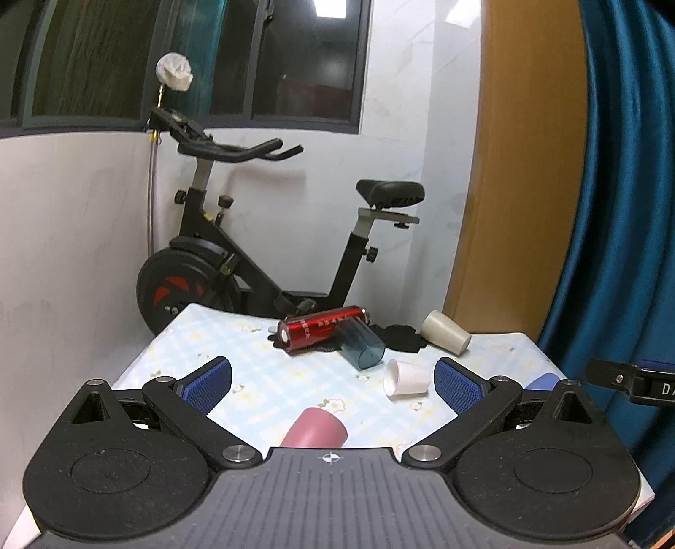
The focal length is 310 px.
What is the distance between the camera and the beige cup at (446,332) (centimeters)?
Measured from the camera, the beige cup at (446,332) is 62.8 cm away.
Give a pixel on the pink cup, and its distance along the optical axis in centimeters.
(314,431), 35.0 cm
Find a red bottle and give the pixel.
(323,328)
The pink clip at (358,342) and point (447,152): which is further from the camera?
This image doesn't seem to have a pink clip in it.
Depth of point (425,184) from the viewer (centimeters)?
From the lens, point (425,184) is about 108.4 cm away.
